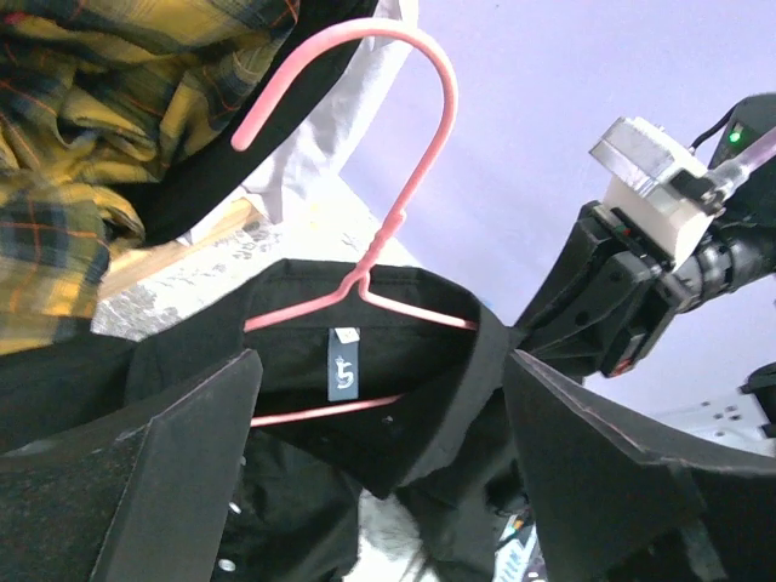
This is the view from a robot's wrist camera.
**Horizontally in the photo, is the path from the black shirt @ 412,418 to the yellow plaid shirt @ 73,146 to the right or to the left? Answer in JSON.**
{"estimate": "left"}

**is the yellow plaid shirt @ 73,146 down or up from the small blue label in the frame
Answer in JSON.**
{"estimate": "up"}

**To head to the yellow plaid shirt @ 73,146, should the black shirt @ 412,418 move down or up in the image? Answer in JSON.**
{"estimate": "up"}

**In the photo, does the yellow plaid shirt @ 73,146 lie right or left of the small blue label? Answer in JSON.**
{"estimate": "left"}

